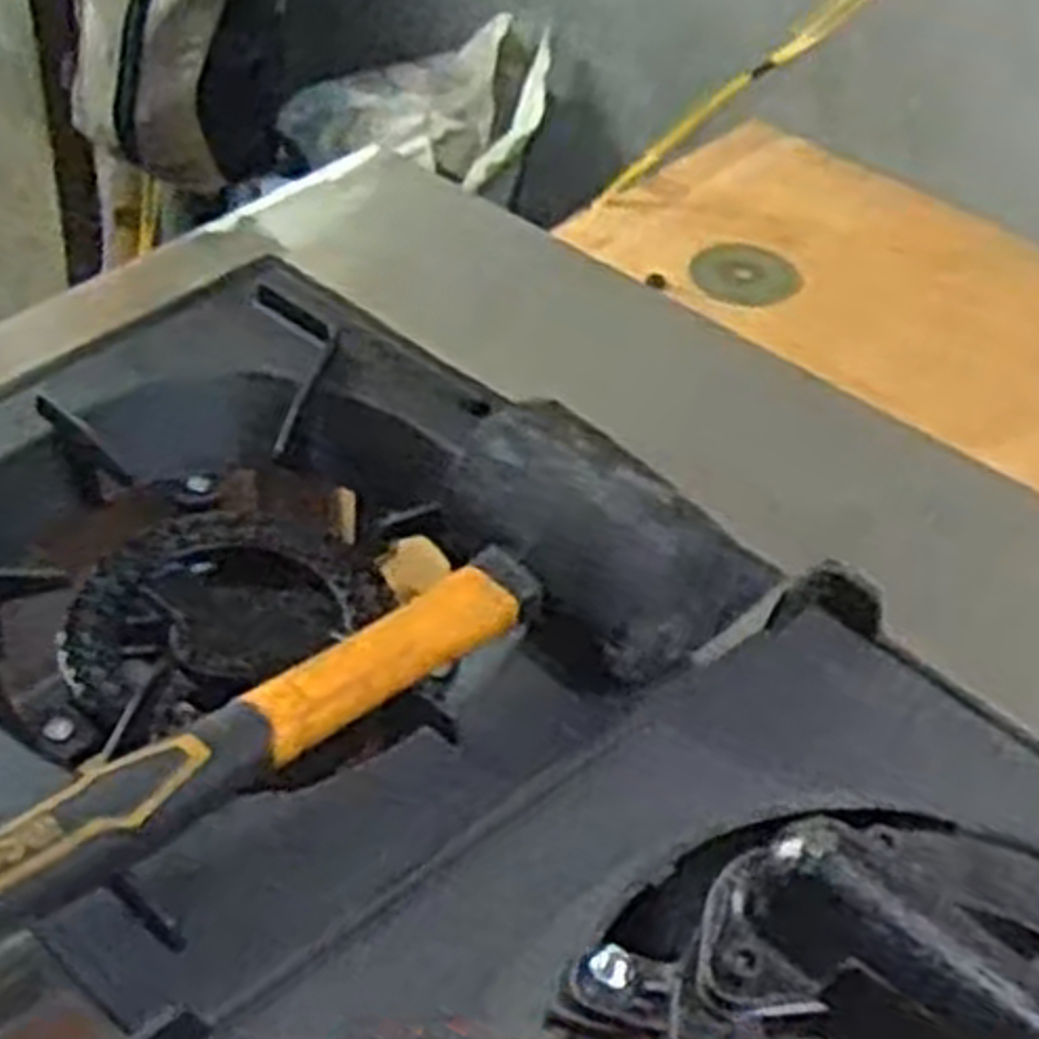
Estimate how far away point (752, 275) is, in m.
1.200
